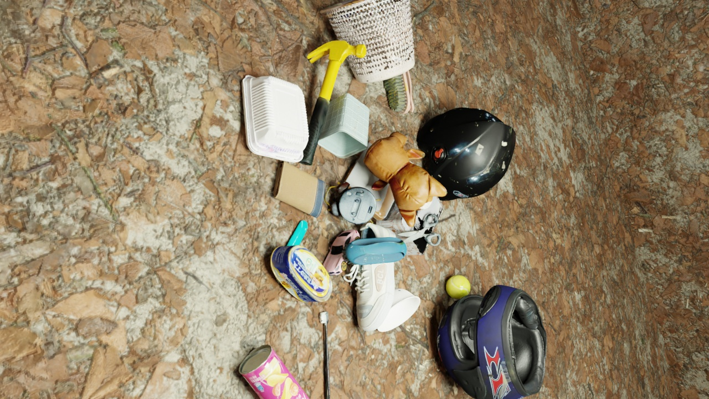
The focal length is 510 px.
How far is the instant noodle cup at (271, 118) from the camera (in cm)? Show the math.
Edges: (276, 77), (276, 159)
Physical size across the line of sight ≈ 16.7 cm
Apparent size = 159 - 77 = 82 px
Distance = focal length · physical size / apparent size = 510 · 16.7 / 82 = 103.9 cm
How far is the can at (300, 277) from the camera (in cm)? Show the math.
Edges: (276, 247), (326, 301)
Physical size across the line of sight ≈ 14.4 cm
Apparent size = √((326 - 276)² + (301 - 247)²) = 74 px
Distance = focal length · physical size / apparent size = 510 · 14.4 / 74 = 99.2 cm
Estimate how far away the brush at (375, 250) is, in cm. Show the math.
Edges: (345, 252), (406, 248)
Physical size across the line of sight ≈ 12.9 cm
Apparent size = √((406 - 345)² + (252 - 248)²) = 61 px
Distance = focal length · physical size / apparent size = 510 · 12.9 / 61 = 107.9 cm
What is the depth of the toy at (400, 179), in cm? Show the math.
Edges: (374, 142), (430, 201)
Physical size across the line of sight ≈ 18.2 cm
Apparent size = √((430 - 374)² + (201 - 142)²) = 81 px
Distance = focal length · physical size / apparent size = 510 · 18.2 / 81 = 114.6 cm
